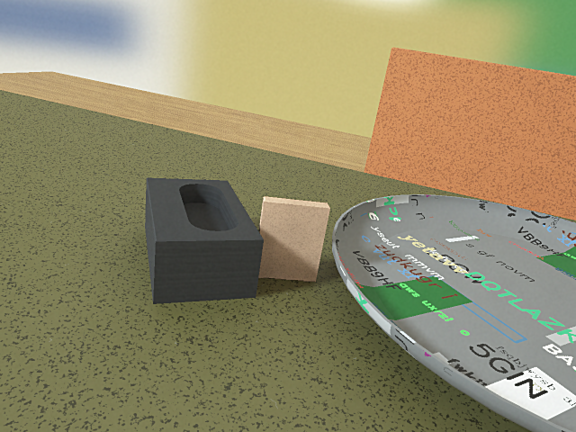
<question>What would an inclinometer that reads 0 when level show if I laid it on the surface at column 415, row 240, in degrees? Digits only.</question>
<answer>0</answer>
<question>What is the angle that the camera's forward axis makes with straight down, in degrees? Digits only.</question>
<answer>68</answer>
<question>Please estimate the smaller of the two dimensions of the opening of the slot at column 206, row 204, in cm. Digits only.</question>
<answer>2.7</answer>
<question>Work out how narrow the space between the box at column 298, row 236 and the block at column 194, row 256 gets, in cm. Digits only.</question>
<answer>0.4</answer>
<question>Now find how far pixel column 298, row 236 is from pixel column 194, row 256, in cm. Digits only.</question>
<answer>6.4</answer>
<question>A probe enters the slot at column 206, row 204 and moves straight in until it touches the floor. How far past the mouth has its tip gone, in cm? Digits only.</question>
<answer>1.4</answer>
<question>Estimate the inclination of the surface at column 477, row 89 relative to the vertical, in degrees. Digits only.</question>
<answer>0</answer>
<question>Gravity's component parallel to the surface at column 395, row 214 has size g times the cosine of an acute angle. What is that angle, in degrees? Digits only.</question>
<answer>59</answer>
